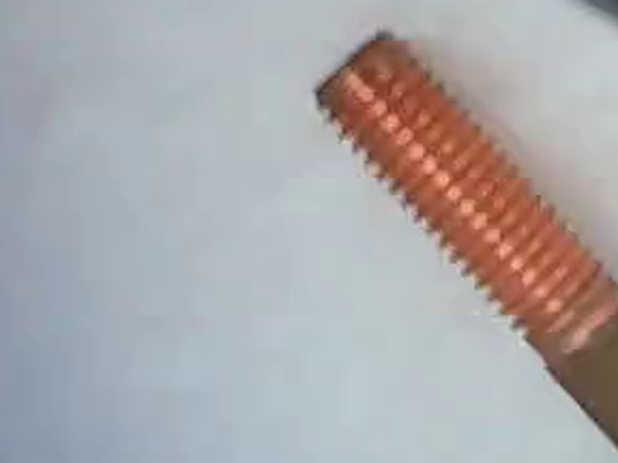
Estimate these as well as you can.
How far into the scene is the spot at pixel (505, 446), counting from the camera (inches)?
approximately 7.4 inches
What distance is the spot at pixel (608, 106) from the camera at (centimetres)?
approximately 20.4 centimetres
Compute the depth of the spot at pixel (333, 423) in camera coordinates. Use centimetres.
approximately 18.8 centimetres
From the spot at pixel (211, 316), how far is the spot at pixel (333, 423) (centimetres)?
approximately 3.1 centimetres
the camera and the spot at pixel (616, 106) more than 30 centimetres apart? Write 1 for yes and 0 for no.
0
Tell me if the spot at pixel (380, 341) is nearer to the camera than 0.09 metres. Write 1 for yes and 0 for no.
0
